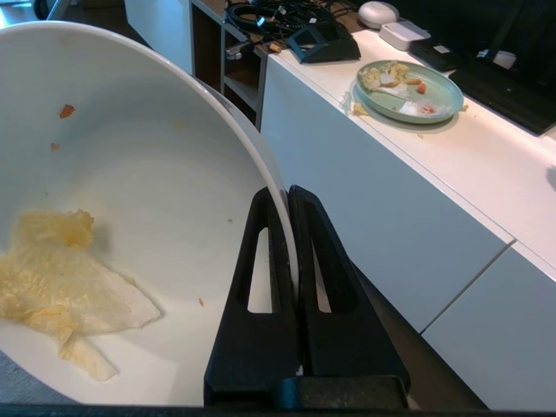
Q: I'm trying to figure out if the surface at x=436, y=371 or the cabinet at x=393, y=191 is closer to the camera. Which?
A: The cabinet at x=393, y=191.
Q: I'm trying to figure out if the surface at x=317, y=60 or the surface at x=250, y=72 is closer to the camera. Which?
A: The surface at x=317, y=60.
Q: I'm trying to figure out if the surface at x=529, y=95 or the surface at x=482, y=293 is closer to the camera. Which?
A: The surface at x=482, y=293.
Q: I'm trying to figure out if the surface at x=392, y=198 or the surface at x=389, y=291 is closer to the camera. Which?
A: The surface at x=392, y=198.
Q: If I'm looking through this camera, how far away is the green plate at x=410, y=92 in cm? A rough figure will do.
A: 74cm.
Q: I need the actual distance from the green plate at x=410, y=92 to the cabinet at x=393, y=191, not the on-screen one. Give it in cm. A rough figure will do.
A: 22cm.
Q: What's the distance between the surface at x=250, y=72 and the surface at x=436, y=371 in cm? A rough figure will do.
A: 84cm.
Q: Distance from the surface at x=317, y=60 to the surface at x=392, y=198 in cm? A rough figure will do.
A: 33cm.
